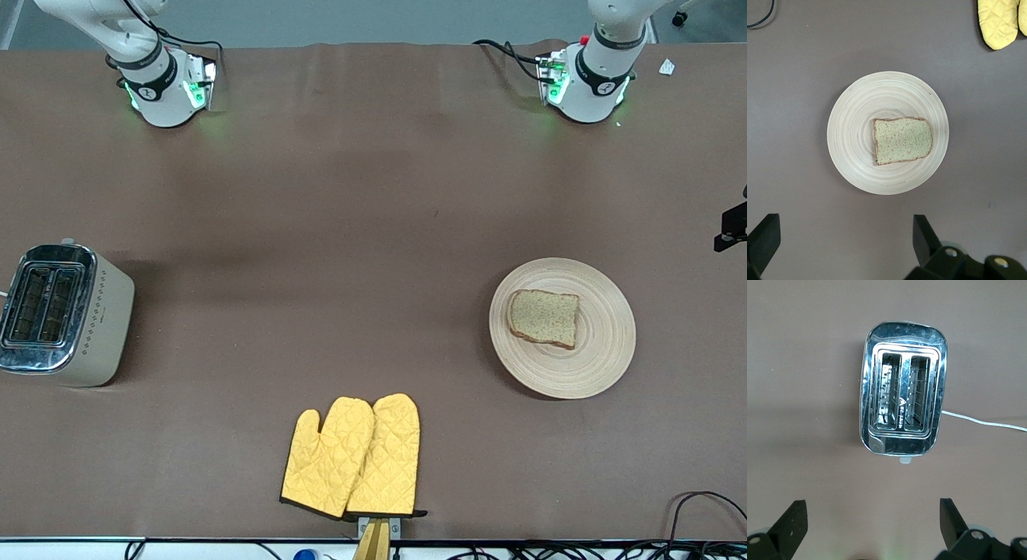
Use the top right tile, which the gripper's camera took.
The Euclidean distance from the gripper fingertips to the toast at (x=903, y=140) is 42 centimetres.
